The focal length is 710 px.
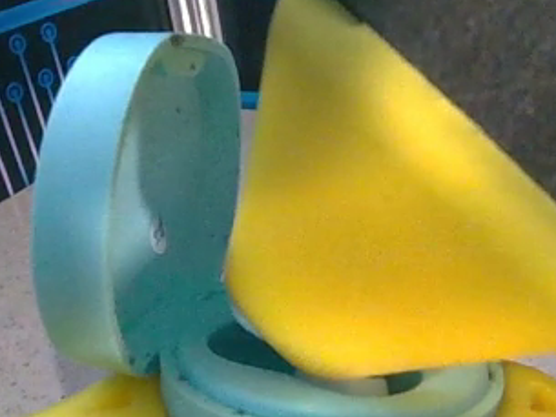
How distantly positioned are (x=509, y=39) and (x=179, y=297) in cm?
6.5

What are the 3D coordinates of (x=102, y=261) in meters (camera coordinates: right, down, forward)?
(-0.016, 0.005, 0.066)

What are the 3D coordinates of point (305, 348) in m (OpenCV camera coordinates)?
(0.003, 0.013, 0.068)

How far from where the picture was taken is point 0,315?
1.599ft

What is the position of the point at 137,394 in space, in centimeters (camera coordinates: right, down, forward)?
(-1.5, 2.0, 7.9)

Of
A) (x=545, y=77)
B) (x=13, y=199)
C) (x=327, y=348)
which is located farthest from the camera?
(x=13, y=199)

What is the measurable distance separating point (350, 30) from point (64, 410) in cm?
5.2

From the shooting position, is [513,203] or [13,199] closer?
[513,203]

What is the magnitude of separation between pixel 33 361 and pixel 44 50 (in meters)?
0.336

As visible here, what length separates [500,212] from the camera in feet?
0.148

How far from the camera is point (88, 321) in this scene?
2.73 inches

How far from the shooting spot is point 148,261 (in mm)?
91

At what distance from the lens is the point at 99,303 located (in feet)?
0.222

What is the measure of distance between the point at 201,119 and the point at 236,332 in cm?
3.3

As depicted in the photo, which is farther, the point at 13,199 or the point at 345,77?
the point at 13,199

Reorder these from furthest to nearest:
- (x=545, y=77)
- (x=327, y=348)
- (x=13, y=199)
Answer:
(x=13, y=199), (x=327, y=348), (x=545, y=77)

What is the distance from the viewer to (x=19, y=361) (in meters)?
0.441

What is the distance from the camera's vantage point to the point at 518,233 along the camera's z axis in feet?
0.148

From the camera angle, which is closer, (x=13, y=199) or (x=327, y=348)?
(x=327, y=348)

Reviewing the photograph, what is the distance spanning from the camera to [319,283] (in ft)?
0.201

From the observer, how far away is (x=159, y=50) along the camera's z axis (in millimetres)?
78
